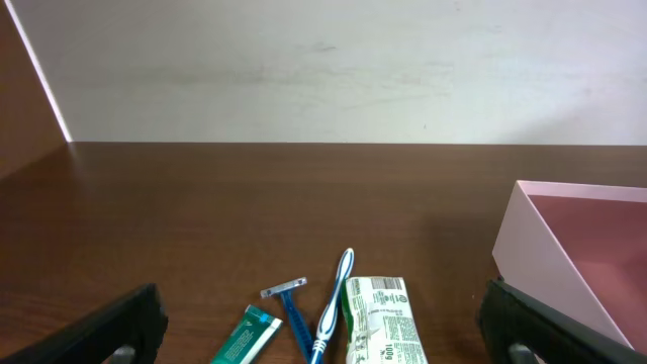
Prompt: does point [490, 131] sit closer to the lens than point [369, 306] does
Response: no

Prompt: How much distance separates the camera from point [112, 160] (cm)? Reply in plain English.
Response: Somewhere near 58.2 cm.

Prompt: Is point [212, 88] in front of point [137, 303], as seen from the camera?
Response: no

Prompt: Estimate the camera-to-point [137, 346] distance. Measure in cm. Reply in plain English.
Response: Close to 8.3 cm.

